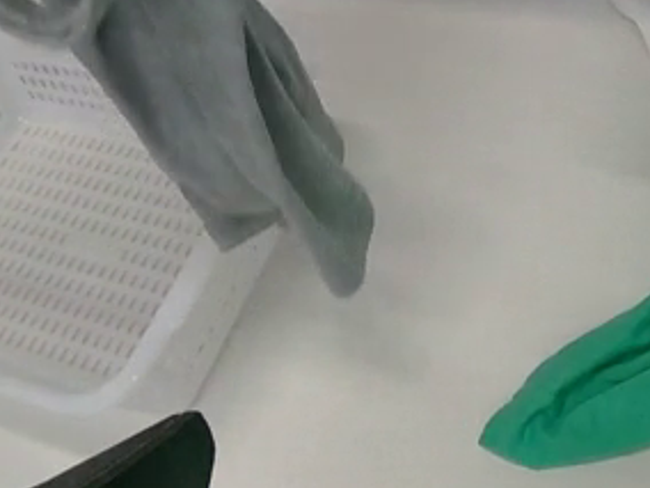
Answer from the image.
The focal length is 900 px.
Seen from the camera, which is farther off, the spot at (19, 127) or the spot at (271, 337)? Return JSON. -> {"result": "spot at (19, 127)"}
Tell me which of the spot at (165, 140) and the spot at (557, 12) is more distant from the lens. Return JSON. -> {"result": "spot at (557, 12)"}
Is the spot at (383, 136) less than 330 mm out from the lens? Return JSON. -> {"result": false}
